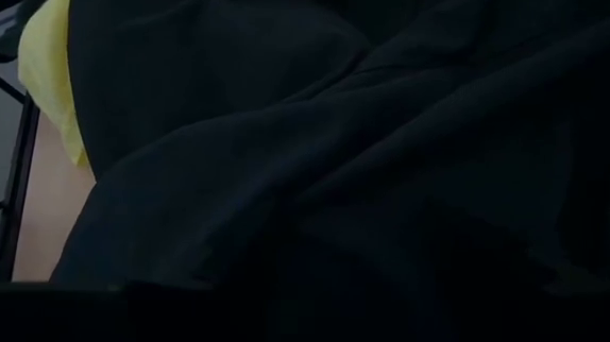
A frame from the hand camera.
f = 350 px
1. What's the horizontal offset of the yellow garment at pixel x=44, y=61 from the tool tip in this view, in metres?
left: 0.177
2. How far forward until the jaws are level with the yellow garment, in metres?
0.118
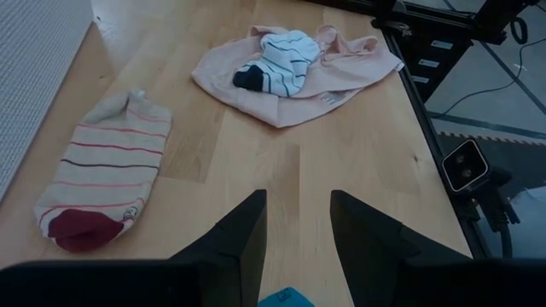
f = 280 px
3. What's the horizontal offset of the striped sock at pixel x=88, y=209 from the tool tip in this view, in metres?
left: 0.149
4. How far forward until the jaws are level with the striped sock at pixel x=88, y=209, in metres?
0.081
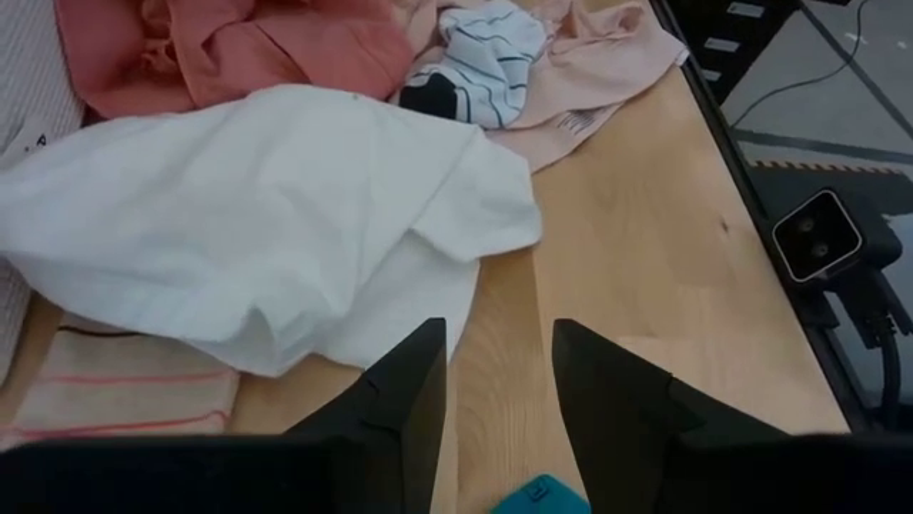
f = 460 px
5. What's the horizontal offset of the white garment at pixel x=261, y=227 from the tool tip in this view, in metres?
left: 0.091
6. How far forward until the jaws are level with the white garment at pixel x=261, y=227, in metres?
0.084
